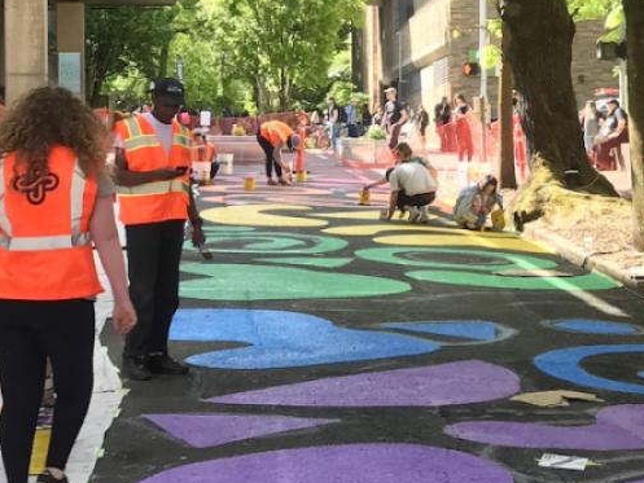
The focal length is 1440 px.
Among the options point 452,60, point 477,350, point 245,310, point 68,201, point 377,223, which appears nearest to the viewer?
point 68,201

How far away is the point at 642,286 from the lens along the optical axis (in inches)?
540

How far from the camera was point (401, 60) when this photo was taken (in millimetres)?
75730

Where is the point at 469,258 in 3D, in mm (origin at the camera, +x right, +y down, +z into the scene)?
(1720, 196, 16692)

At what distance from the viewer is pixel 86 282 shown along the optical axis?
5742 mm

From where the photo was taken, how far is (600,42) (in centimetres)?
2084

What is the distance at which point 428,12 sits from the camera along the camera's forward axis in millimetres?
62993

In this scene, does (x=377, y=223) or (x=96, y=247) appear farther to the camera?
(x=377, y=223)

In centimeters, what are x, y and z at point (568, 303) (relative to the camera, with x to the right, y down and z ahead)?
(224, 57, 1295)

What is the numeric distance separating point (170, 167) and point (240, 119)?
6018 centimetres

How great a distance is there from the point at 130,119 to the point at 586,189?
13.3m

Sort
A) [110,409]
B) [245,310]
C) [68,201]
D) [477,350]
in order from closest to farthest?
[68,201] → [110,409] → [477,350] → [245,310]

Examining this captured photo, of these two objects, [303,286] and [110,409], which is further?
[303,286]

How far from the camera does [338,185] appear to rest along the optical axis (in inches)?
1199

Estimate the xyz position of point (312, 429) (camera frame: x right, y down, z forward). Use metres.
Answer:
(-0.05, 1.00, 7.65)

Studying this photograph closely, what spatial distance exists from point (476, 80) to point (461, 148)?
20175 mm

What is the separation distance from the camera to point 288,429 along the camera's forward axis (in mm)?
7667

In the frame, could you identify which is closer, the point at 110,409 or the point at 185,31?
the point at 110,409

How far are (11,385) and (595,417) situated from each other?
3.55 metres

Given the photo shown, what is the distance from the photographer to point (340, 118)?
189ft

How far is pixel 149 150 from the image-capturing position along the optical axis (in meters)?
8.93

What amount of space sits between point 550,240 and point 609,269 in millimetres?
3299

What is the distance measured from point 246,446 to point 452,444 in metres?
1.04
